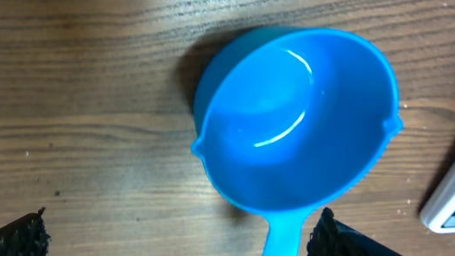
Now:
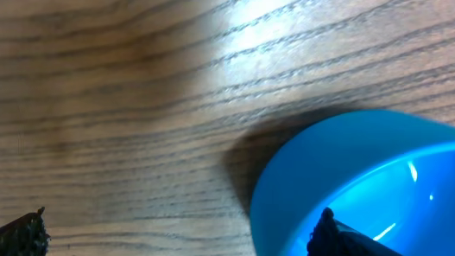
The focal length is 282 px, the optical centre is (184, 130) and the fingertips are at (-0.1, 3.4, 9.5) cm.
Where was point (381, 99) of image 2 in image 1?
[295, 23]
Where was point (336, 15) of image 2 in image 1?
out of view
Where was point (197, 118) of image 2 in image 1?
[157, 27]
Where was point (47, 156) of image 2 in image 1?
[30, 51]
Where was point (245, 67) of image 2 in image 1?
out of view
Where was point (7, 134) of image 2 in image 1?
out of view
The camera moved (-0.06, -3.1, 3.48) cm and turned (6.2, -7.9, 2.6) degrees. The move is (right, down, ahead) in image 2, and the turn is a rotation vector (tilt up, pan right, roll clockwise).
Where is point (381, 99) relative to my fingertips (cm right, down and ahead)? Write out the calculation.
Same point in image 1: (295, 23)
Lens distortion: small
With the camera's turn undone = (295, 23) rotated by (-6.2, 7.9, -2.6) degrees = (333, 45)
Disparity in y = 45 − 99 = -54 px
Pixels from centre = 45 − 130 = -85 px
Depth = (focal length × move down − pixels from centre × move ahead) ÷ disparity = (282 × (-3.1) − (-85) × 3.48) ÷ (-54) = (-874.2 − (-295.8)) ÷ (-54) = -578.4 ÷ (-54) = 10.7 cm
Right of the camera = (x − centre x) × depth ÷ focal length = (381 − 184) × 10.7 ÷ 282 = 7.5 cm
Down from the camera = (y − centre y) × depth ÷ focal length = (99 − 130) × 10.7 ÷ 282 = -1.2 cm
From the fingertips = (right, down, depth) − fingertips = (7.5, -1.2, 10.7) − (-0.1, 3.4, 9.5) = (7.6, -4.6, 1.2) cm
Between the fingers? no
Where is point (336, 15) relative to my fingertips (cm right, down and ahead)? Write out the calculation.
Same point in image 1: out of view, so can't triangulate
Depth by eye ≈ 9.7 cm
Right of the camera = (x − centre x) × depth ÷ focal length = (336 − 184) × 9.7 ÷ 282 = 5.2 cm
Down from the camera = (y − centre y) × depth ÷ focal length = (15 − 130) × 9.7 ÷ 282 = -4.0 cm
From the fingertips = (right, down, depth) − fingertips = (5.2, -4.0, 9.7) − (-0.1, 3.4, 9.5) = (5.3, -7.4, 0.2) cm
Between the fingers? no
